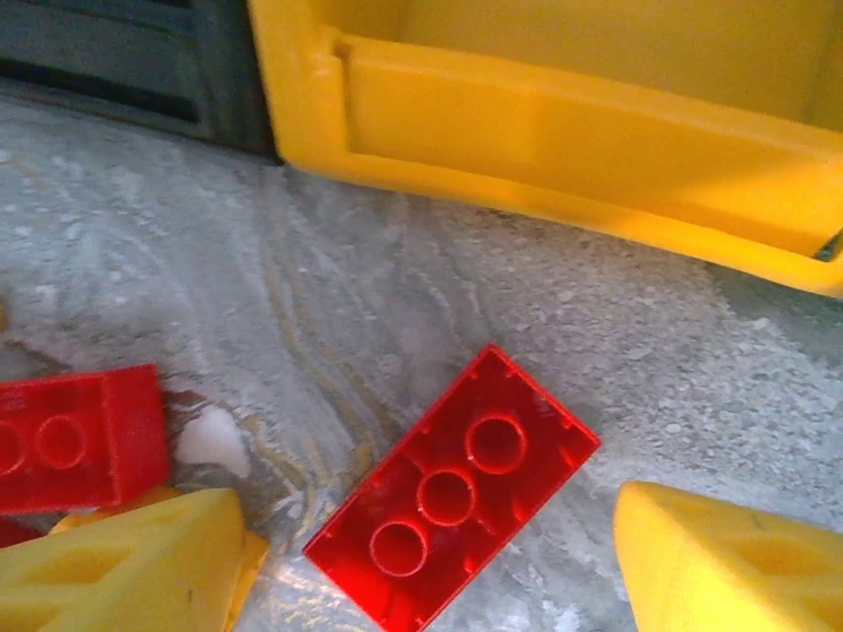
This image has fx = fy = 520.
> Tell me how much farther the gripper must advance to line up with the yellow bin at column 553, row 132. [centimeters] A rough figure will do.
It's 2 cm.
> Need the left-right offset of the yellow bin at column 553, row 132 wrt the fingertips. [centimeters] A rough figure will do.
It's 2 cm to the right.
> In camera terms, does the TCP go up or down to point at the yellow bin at column 553, row 132?
It's up.
> How far is the red brick at column 455, row 494 from where the fingertips are in centimeters? A rough figure will do.
2 cm, roughly.
